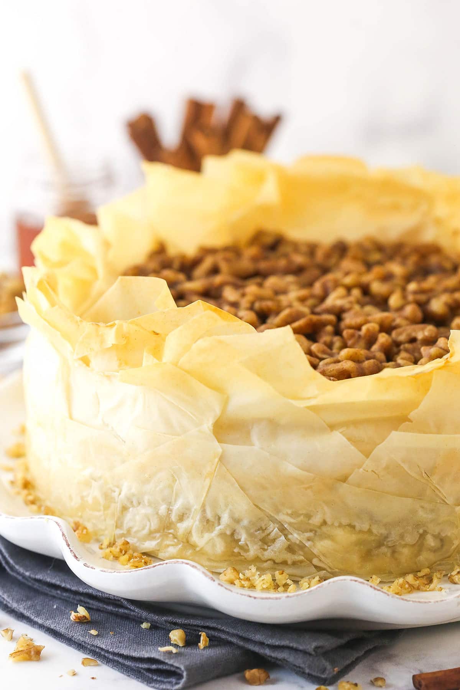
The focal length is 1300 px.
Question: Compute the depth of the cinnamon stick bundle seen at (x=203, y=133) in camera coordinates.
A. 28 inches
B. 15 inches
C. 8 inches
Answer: A

